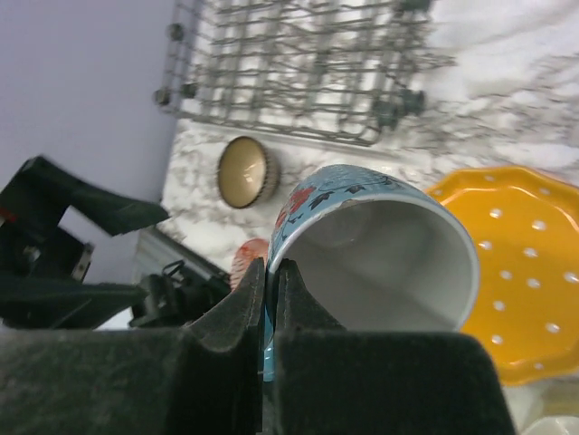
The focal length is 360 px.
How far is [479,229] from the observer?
0.343 m

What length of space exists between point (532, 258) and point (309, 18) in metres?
0.459

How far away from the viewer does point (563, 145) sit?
33.9 centimetres

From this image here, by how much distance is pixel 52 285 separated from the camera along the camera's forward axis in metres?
0.257

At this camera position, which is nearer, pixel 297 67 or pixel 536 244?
pixel 536 244

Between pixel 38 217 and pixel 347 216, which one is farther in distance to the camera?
pixel 38 217

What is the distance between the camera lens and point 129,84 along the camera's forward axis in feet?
2.341

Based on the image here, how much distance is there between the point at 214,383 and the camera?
0.049 meters

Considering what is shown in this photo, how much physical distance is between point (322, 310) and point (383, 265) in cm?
11.3

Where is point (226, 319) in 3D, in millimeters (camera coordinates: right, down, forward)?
(-16, 23, 84)

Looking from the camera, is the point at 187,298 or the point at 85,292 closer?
the point at 85,292

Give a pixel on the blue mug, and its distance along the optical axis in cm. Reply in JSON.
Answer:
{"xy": [380, 258], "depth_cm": 19.6}

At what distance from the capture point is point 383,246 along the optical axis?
197mm

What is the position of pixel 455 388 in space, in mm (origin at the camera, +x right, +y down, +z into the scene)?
(14, 14, 30)

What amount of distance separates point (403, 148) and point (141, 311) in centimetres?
45.3

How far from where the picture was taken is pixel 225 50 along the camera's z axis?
2.205 feet

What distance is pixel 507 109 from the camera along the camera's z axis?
37.0 centimetres

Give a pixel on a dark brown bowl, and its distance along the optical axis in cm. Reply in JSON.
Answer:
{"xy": [244, 170], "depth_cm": 58.9}

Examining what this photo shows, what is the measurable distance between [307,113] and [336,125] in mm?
61
